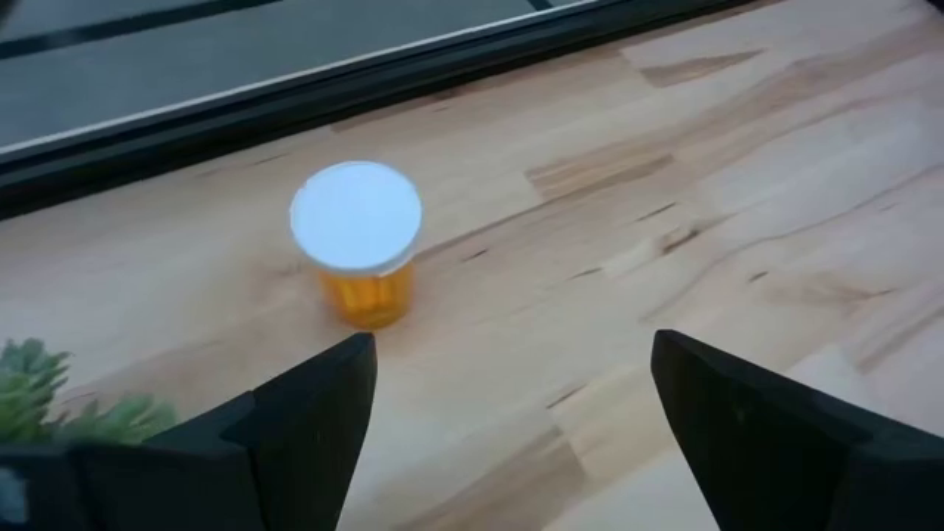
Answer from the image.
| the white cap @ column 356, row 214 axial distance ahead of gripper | 6.6 cm |
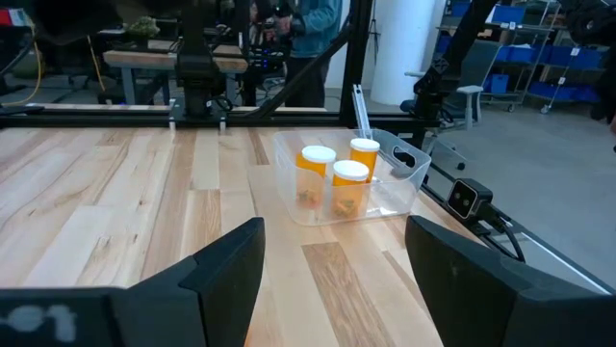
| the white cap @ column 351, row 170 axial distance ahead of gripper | 27.9 cm |
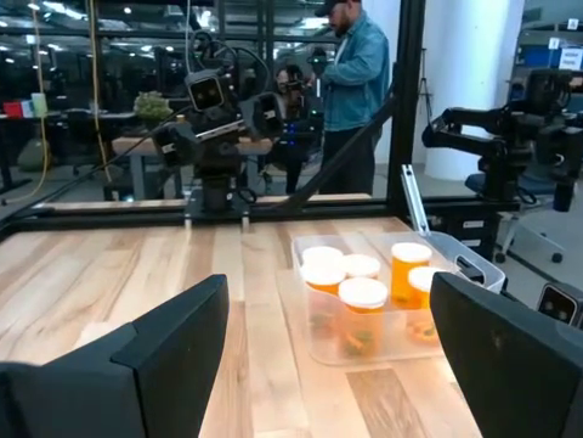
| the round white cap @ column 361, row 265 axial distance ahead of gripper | 28.7 cm |
